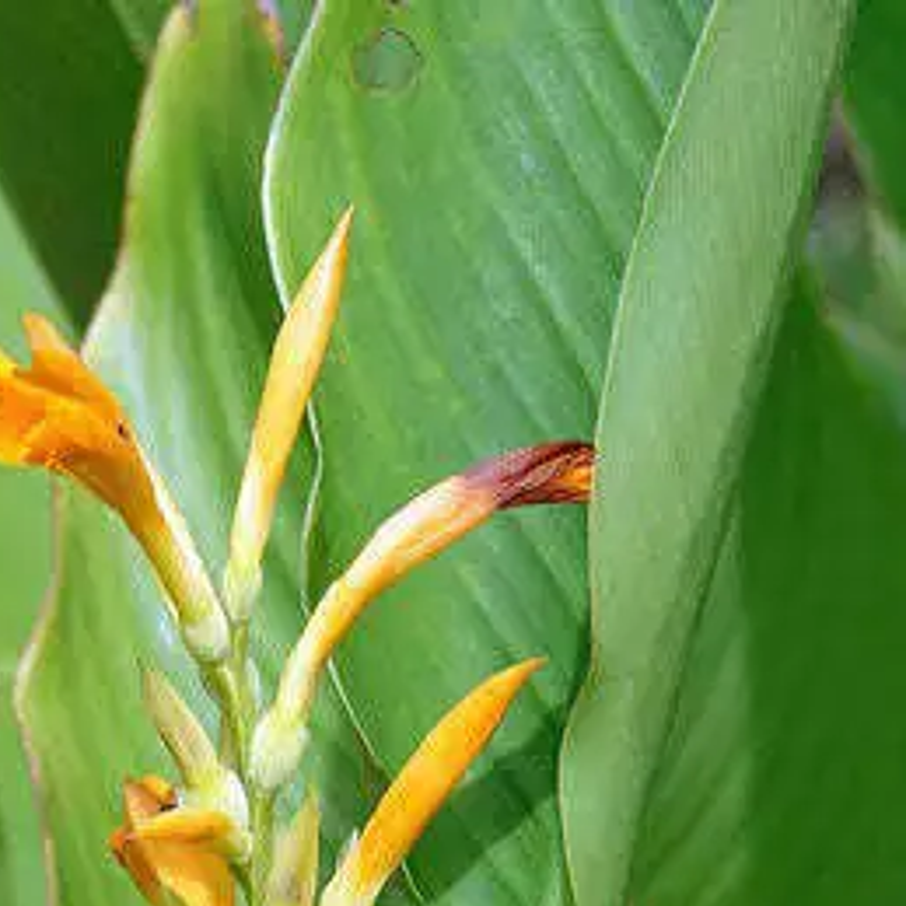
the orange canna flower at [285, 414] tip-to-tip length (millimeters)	55
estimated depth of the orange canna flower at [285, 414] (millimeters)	547
